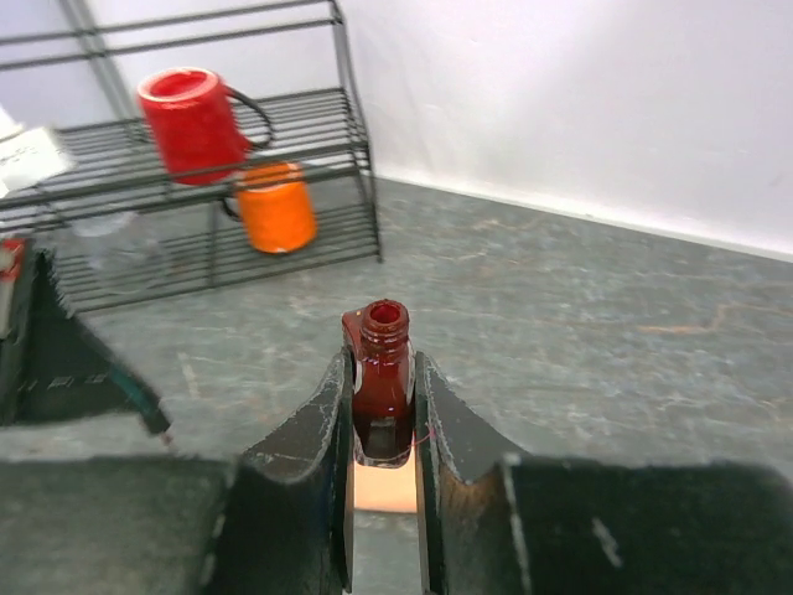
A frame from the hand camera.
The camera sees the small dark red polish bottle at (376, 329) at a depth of 12 centimeters.
